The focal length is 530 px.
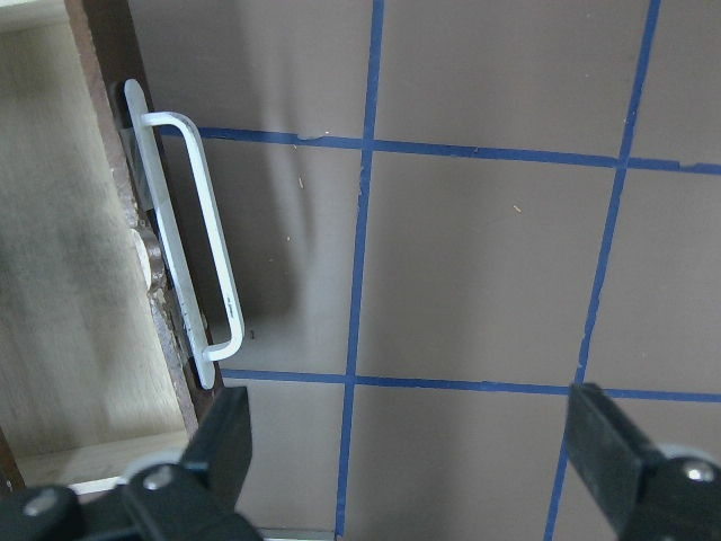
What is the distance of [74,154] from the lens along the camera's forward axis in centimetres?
35.7

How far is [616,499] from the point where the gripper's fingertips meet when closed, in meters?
0.062

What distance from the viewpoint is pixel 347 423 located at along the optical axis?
1.816 ft

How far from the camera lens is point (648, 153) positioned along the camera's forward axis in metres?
0.484

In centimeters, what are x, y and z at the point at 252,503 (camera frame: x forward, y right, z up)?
(57.8, -12.8, -25.7)

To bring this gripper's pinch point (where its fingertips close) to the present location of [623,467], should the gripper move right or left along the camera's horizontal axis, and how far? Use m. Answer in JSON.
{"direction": "right", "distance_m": 0.043}

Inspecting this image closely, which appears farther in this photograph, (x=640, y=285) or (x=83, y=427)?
(x=640, y=285)

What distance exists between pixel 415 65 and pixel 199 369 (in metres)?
0.307

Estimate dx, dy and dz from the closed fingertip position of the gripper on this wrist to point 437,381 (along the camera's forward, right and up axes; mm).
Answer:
(383, 58, -77)

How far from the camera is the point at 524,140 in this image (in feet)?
1.568

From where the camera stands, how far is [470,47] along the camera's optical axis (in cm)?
45.6

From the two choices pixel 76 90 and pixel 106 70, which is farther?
pixel 76 90

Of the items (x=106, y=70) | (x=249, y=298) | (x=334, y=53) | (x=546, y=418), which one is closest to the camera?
(x=106, y=70)

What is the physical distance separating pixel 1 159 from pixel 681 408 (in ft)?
2.140

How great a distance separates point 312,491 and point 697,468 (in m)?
0.533

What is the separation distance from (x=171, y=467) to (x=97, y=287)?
12.48 inches

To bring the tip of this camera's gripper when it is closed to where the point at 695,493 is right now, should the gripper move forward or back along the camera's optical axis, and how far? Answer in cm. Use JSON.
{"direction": "back", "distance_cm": 6.5}

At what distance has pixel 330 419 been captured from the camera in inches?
21.72

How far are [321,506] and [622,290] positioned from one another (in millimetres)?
392

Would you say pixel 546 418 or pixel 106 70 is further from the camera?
pixel 546 418

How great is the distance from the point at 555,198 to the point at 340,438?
1.071 feet

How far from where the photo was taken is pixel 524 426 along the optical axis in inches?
22.03

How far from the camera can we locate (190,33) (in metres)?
0.448

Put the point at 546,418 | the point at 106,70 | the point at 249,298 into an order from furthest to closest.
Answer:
the point at 546,418, the point at 249,298, the point at 106,70

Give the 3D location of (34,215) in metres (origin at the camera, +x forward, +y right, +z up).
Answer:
(0.366, -0.233, 0.037)

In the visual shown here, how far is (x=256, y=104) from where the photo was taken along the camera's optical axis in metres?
0.465

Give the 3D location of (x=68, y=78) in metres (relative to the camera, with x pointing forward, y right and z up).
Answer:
(0.343, -0.197, 0.125)
